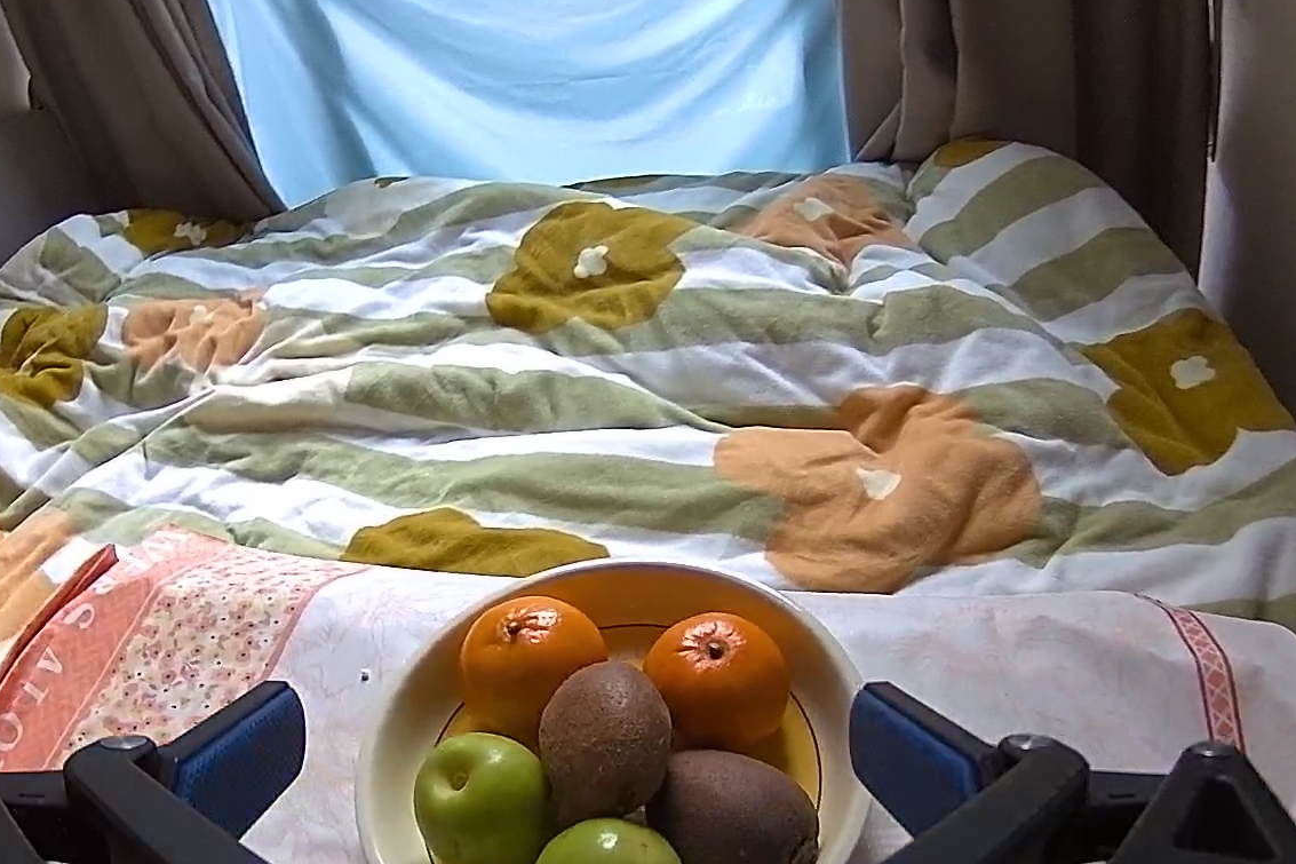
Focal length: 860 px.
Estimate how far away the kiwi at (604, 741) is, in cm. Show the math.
Physical size ≈ 4.9 cm
Edge pixels: (541, 757), (670, 725)
Size in pixels = sqrt((670 - 541)^2 + (757 - 725)^2) = 133 px
Depth = focal length * physical size / size in pixels = 860 * 4.9 / 133 = 31.7 cm
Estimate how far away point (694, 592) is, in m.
0.38
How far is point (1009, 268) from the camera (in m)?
0.93
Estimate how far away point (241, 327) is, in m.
1.11
